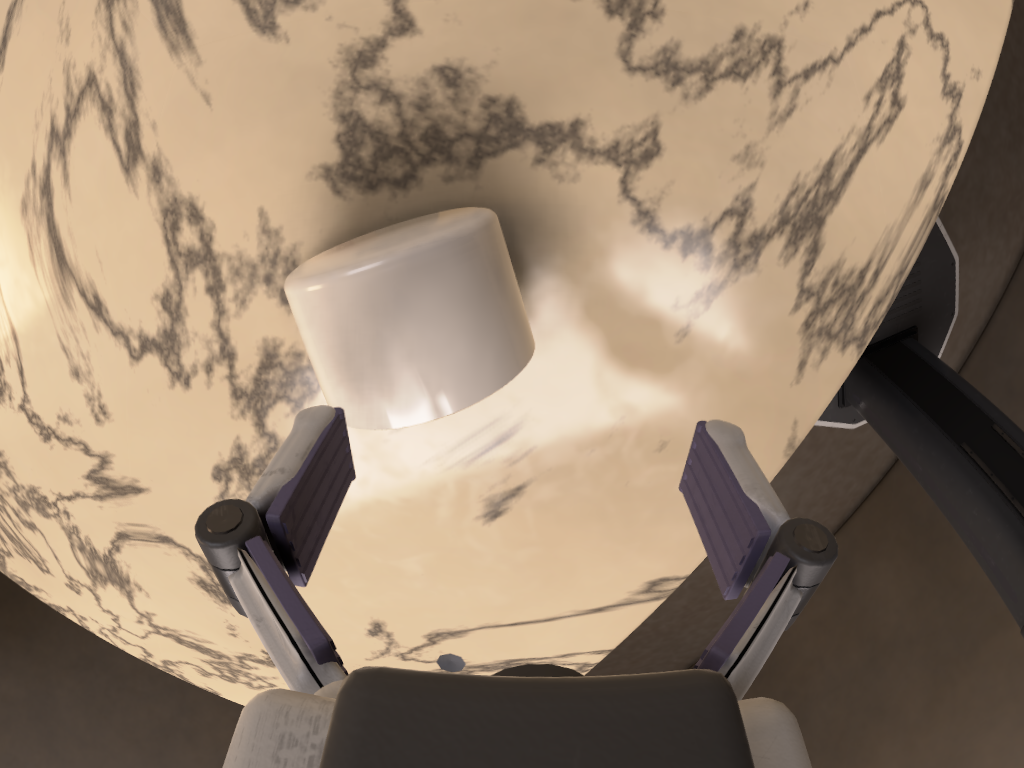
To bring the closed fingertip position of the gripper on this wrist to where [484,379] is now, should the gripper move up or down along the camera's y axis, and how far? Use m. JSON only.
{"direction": "up", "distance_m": 0.020}

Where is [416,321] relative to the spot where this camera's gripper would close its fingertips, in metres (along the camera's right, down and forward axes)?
(-0.030, -0.037, 0.008)

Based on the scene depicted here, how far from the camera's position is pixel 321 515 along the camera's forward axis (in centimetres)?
11.2

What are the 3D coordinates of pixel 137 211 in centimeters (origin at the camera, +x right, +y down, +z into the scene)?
(-19.9, -9.2, 19.7)

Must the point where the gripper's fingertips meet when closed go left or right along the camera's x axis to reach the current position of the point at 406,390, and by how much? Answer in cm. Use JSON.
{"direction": "left", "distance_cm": 3.5}

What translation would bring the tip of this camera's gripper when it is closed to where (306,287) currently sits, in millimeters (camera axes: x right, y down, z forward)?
(-66, -48, 6)

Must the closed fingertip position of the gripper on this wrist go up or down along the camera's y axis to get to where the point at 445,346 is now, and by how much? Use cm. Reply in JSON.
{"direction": "up", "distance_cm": 3.0}

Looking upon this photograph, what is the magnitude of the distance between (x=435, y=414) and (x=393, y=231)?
73mm

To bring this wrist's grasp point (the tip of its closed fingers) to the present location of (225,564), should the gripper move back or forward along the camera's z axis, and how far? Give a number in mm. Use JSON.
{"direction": "back", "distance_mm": 52}

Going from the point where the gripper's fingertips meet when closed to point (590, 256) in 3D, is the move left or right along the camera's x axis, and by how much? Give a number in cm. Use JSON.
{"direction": "right", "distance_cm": 3.3}

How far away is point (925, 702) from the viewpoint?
2.807 ft

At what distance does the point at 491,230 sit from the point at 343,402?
7.6 centimetres

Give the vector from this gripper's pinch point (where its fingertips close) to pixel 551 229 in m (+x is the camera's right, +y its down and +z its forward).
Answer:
(0.015, -0.086, 0.072)

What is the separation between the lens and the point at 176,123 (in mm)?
176

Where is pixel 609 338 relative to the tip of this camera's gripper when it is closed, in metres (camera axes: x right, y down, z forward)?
(0.045, -0.040, 0.098)

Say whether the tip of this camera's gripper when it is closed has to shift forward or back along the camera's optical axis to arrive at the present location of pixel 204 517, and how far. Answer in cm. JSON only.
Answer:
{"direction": "back", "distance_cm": 4.9}

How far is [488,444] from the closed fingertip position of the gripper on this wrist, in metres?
0.13

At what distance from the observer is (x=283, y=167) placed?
191 millimetres

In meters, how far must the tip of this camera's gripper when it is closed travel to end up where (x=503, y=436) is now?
0.13

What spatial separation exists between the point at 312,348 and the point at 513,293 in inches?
2.81
